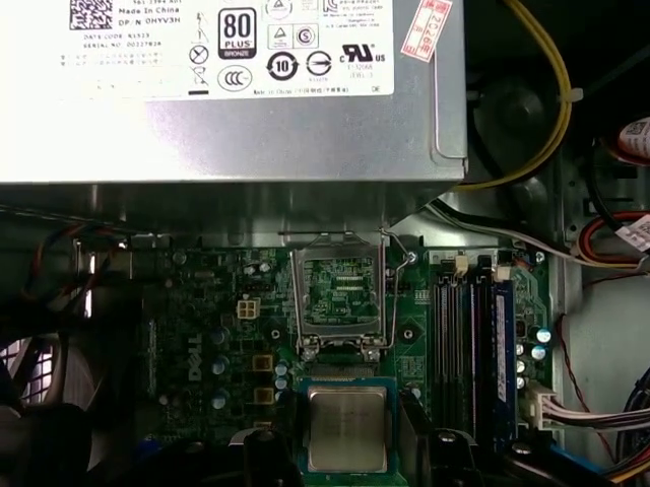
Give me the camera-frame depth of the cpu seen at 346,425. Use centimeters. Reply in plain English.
From the viewpoint of this photo, the cpu seen at 346,425 is 15.1 cm away.
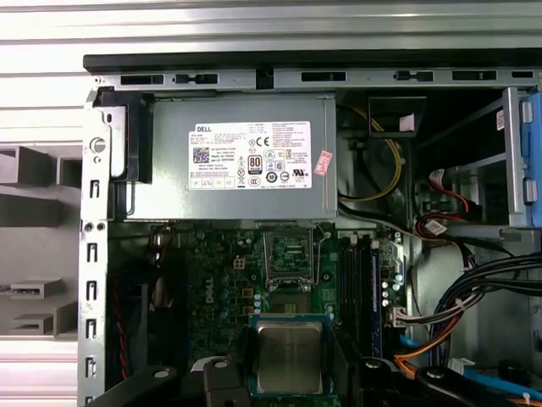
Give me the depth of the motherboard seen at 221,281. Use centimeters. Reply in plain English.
From the viewpoint of this photo, the motherboard seen at 221,281 is 34.1 cm away.
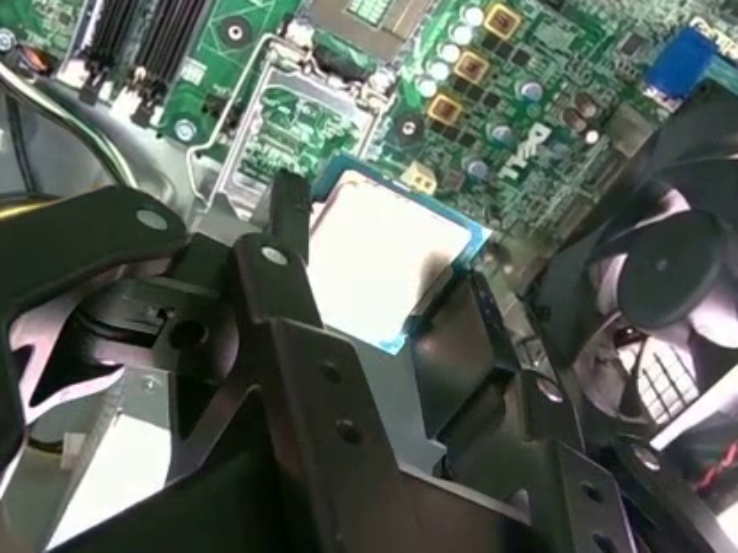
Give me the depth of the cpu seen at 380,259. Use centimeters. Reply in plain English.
From the viewpoint of this photo, the cpu seen at 380,259 is 14.9 cm away.
